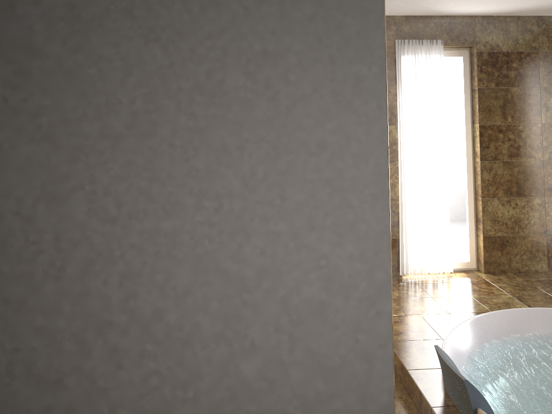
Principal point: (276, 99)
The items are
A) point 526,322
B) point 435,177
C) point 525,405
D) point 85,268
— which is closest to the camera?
point 85,268

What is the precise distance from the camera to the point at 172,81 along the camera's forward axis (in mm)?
580

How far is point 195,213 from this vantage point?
57cm

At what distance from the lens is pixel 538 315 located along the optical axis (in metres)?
3.08

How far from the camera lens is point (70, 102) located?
0.57m

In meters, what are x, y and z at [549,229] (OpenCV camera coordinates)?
(2.65, 1.26, 4.52)

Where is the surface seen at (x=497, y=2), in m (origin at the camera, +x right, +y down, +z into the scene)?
(1.96, -0.85, 4.11)

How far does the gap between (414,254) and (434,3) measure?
2311 mm

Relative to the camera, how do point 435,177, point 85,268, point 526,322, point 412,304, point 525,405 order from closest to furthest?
point 85,268, point 525,405, point 526,322, point 412,304, point 435,177

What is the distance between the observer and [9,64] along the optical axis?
57 cm

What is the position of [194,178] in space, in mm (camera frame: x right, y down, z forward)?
(-100, 98, 576)

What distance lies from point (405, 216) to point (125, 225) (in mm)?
4173

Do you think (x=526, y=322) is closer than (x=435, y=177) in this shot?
Yes

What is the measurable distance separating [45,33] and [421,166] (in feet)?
14.0

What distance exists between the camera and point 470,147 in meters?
4.62

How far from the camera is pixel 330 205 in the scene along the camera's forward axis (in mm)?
584

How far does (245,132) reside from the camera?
582 mm

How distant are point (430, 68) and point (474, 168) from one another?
1.10 m

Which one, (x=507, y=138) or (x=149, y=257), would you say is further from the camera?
(x=507, y=138)

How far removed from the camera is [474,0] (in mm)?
4025

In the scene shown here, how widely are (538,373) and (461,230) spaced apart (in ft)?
13.1

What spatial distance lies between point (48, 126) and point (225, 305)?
1.01ft

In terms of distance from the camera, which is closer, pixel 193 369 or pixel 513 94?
pixel 193 369
